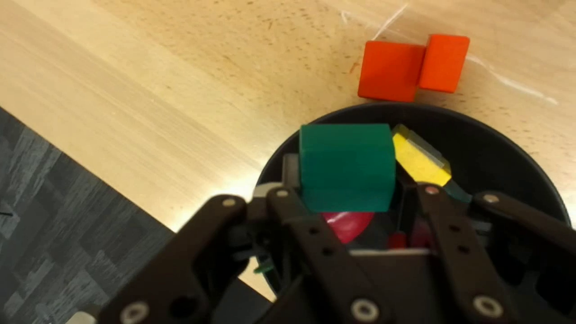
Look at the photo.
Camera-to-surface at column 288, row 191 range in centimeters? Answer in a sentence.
It's 12.7 centimeters away.

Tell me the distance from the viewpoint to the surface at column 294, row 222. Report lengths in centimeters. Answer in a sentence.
It's about 9.8 centimeters away.

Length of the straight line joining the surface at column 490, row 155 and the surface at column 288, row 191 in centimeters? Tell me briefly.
~12.3 centimeters

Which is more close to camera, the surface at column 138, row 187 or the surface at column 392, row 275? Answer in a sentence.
The closer one is the surface at column 392, row 275.

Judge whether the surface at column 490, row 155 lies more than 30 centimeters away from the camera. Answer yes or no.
no

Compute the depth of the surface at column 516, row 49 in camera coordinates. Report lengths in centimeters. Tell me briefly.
Roughly 19.1 centimeters from the viewpoint.

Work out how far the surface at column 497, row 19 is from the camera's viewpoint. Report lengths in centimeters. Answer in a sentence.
The surface at column 497, row 19 sits about 19.0 centimeters away.

